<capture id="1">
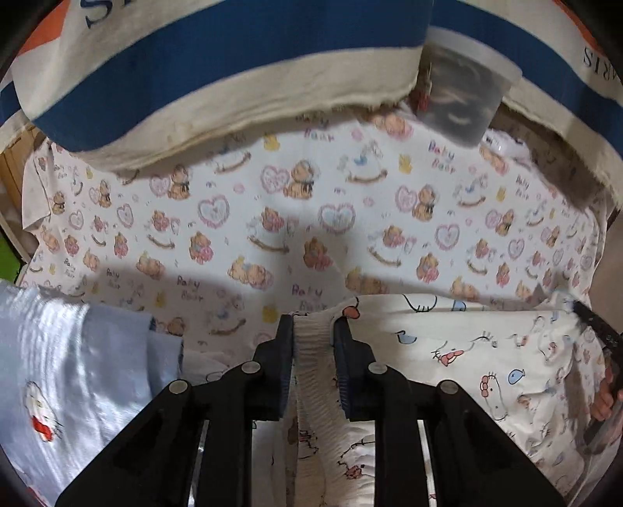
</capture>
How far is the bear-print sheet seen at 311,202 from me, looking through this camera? About 21.7 cm
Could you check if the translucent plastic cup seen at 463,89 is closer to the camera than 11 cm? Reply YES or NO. NO
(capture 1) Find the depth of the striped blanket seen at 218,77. About 11.9 cm
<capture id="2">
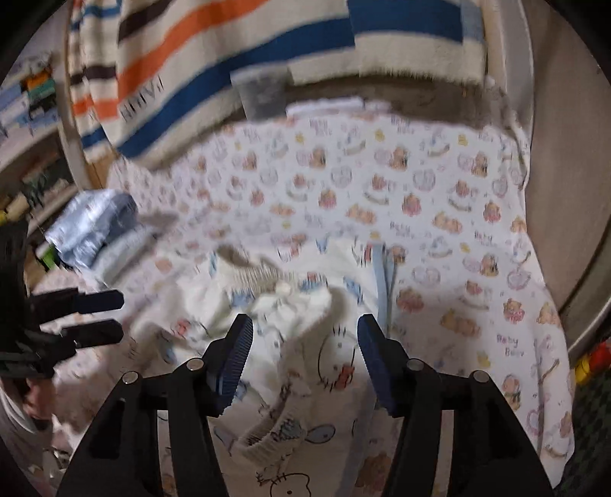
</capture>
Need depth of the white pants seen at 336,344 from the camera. About 18.6 cm
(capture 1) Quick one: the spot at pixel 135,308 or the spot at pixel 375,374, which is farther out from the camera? The spot at pixel 135,308
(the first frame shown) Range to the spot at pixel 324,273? About 23.0 cm
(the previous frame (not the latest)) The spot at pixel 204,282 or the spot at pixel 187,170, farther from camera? The spot at pixel 204,282
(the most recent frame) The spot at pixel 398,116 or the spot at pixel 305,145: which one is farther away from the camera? The spot at pixel 305,145
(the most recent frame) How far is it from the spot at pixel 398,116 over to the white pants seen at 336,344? About 32.7 cm
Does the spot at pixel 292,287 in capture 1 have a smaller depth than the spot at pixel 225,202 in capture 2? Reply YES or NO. YES
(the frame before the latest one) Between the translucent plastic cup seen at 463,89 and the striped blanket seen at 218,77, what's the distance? About 20.6 cm
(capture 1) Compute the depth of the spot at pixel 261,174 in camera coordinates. About 20.5 cm
